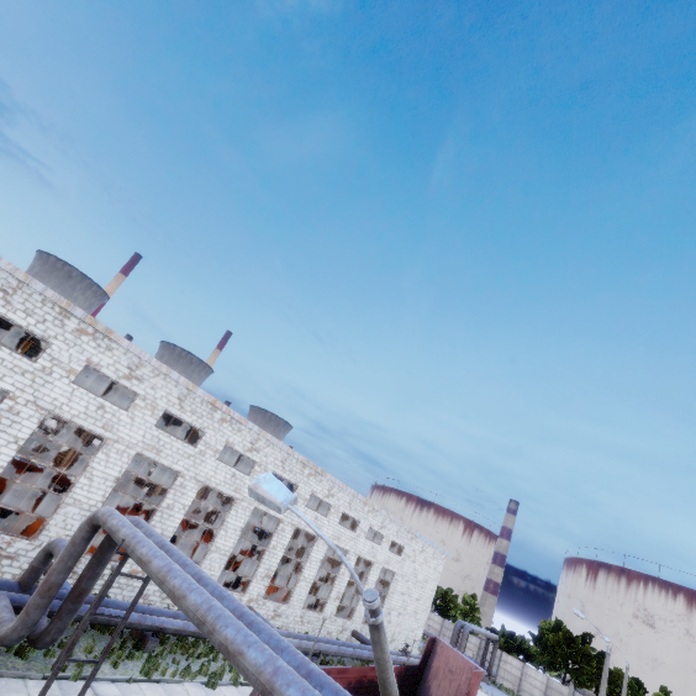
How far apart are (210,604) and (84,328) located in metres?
15.2

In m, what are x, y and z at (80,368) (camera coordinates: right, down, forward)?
(-12.45, 1.03, 18.22)

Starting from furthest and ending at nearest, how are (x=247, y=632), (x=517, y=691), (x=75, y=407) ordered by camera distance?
(x=517, y=691) > (x=75, y=407) > (x=247, y=632)

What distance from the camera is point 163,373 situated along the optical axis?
2108 cm

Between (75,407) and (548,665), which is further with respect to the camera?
(548,665)

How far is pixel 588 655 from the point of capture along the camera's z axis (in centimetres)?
4811

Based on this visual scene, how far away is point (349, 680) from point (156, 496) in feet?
101

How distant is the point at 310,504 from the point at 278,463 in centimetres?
2628

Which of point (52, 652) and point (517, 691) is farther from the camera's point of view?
point (517, 691)

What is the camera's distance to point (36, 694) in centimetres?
1128

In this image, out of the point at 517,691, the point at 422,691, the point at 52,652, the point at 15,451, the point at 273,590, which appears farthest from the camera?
the point at 517,691

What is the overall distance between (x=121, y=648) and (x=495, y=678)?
55843 mm

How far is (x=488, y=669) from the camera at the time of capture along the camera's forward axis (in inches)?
1901

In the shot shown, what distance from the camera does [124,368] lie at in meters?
19.6

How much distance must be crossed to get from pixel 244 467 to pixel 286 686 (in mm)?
42939

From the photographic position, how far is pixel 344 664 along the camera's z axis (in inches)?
1081

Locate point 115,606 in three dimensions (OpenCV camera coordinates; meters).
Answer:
(-10.02, 11.19, 16.46)

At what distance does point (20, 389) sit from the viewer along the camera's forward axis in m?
16.6

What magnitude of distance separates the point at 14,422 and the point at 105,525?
8.61 meters

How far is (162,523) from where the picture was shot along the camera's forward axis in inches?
837

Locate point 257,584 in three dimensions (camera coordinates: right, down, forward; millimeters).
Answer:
(-6187, 16190, 26184)

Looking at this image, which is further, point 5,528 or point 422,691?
point 5,528

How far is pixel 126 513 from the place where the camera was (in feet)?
107
